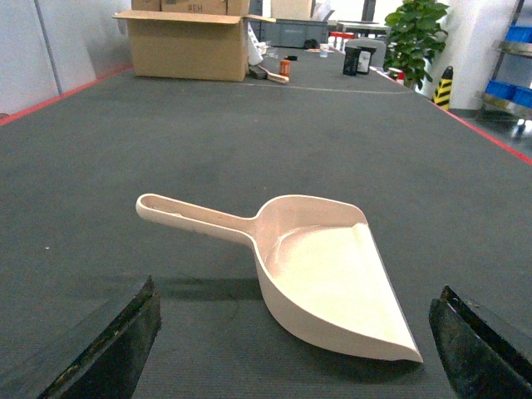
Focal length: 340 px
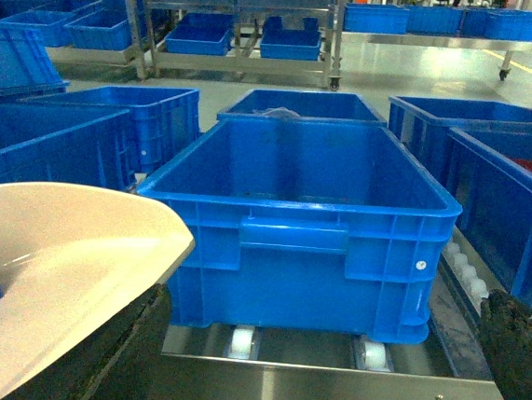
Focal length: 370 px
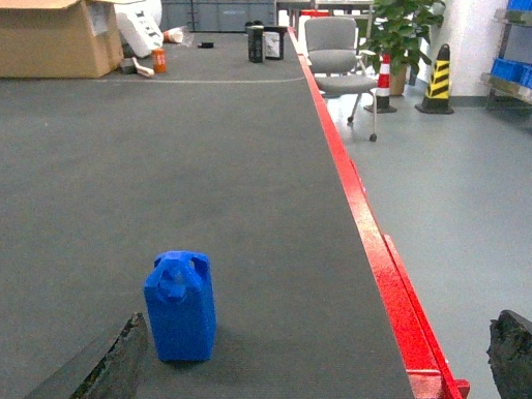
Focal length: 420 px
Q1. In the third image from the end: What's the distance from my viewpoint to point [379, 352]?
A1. 11.6 in

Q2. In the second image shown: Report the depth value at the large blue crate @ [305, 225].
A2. 13.7 in

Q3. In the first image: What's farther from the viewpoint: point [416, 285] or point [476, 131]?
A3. point [476, 131]

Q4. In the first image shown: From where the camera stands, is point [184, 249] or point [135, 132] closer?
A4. point [184, 249]

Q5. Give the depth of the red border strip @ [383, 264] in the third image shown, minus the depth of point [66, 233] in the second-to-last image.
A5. 7.0 in

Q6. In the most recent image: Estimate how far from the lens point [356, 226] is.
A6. 21.8 in

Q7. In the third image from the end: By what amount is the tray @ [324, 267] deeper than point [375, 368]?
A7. 4.4 in

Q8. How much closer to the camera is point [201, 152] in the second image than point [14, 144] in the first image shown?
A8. 6.0 in

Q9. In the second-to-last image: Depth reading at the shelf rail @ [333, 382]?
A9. 13.8 in

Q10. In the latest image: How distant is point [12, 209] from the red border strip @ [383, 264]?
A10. 21.0 in

